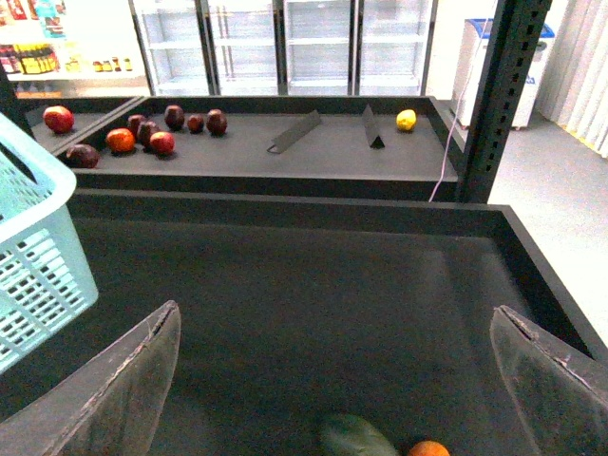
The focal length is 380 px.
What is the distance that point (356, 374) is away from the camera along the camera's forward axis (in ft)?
1.818

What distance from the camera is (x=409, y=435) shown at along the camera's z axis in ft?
1.561

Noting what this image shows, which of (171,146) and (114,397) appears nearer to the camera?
(114,397)

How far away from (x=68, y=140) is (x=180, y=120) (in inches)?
15.21

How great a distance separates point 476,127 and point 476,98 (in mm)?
58

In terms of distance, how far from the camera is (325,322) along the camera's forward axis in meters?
0.642

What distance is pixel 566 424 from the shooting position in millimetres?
75

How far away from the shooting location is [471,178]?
0.816 m

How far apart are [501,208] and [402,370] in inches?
17.70

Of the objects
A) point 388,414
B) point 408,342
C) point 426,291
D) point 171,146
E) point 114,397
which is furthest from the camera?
point 171,146

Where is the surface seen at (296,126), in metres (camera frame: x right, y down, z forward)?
(-0.025, -0.379, 1.355)

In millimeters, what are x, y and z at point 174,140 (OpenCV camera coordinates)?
(-460, -328, 1339)

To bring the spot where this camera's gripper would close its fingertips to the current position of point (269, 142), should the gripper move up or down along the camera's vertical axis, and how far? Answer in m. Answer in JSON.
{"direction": "up", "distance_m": 0.329}

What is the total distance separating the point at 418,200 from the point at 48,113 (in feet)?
4.602

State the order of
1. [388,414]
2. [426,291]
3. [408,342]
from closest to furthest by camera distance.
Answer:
[388,414] → [408,342] → [426,291]

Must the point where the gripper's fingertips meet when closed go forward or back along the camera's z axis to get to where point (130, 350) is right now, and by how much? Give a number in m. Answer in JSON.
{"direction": "back", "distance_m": 0.023}

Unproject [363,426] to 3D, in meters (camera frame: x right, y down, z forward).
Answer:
(0.071, 0.231, 0.448)

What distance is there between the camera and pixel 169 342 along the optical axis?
3.60 inches

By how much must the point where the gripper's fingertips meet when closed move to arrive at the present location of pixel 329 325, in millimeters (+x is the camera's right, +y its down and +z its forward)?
(35, 133, 535)

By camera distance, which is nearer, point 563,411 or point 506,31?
point 563,411

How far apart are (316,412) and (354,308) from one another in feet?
0.688

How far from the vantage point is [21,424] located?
6.1 cm

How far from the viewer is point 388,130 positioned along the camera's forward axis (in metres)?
1.380

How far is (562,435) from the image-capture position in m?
0.076

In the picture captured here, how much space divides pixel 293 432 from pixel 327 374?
0.099 metres

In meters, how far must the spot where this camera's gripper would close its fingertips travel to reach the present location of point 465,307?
0.640
